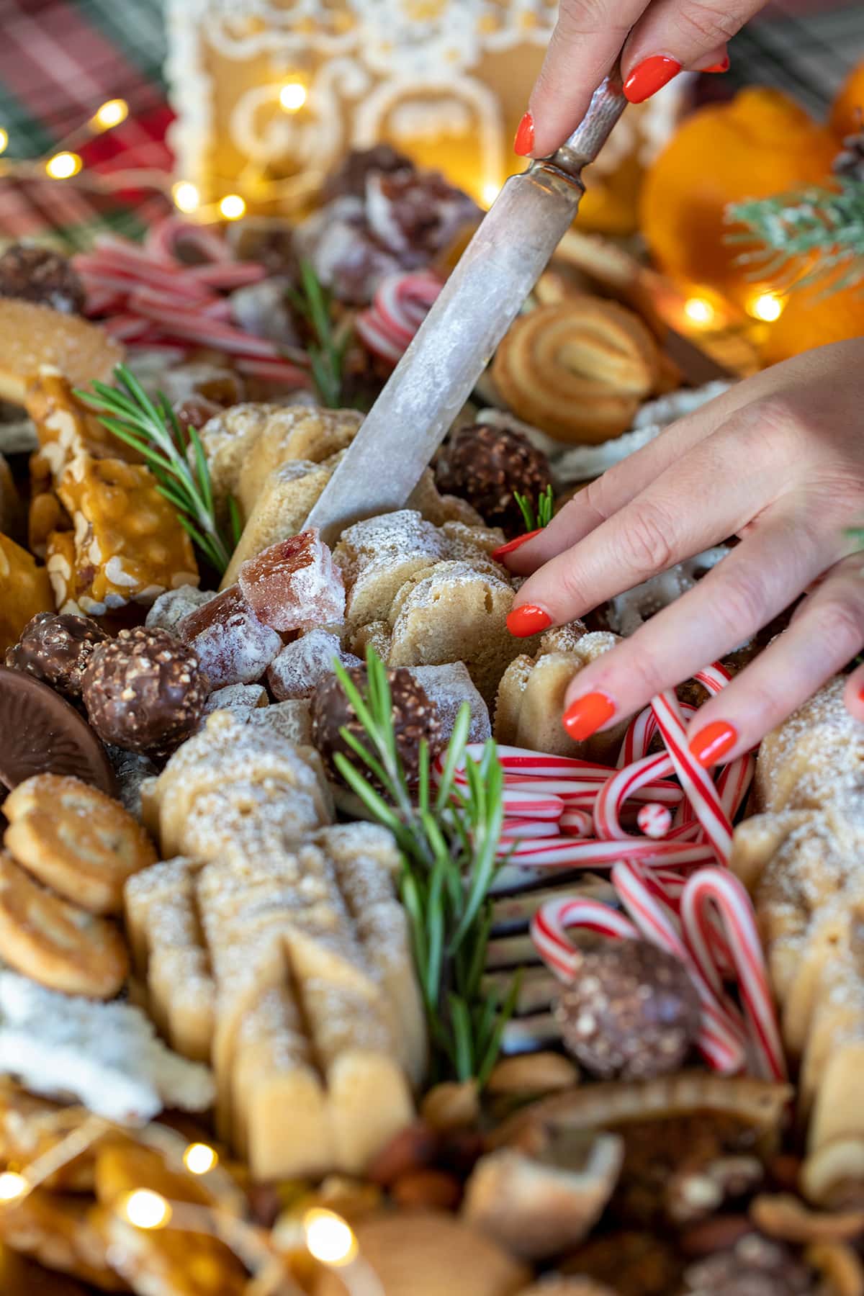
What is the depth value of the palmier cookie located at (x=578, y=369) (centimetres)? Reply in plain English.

Depth: 57.7 cm.

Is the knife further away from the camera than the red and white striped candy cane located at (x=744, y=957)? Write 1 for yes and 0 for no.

1

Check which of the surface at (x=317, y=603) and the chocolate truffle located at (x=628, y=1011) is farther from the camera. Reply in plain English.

Probably the surface at (x=317, y=603).

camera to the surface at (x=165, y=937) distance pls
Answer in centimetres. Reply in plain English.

37.1 cm or so.

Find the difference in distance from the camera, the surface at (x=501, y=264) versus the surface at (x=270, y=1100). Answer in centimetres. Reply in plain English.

Around 12.5 cm deeper.

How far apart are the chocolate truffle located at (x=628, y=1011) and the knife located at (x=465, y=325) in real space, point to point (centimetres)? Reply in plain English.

I'd say 19.9 cm.

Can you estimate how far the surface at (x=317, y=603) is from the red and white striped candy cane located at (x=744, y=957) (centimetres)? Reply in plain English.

That's roughly 13.9 cm.

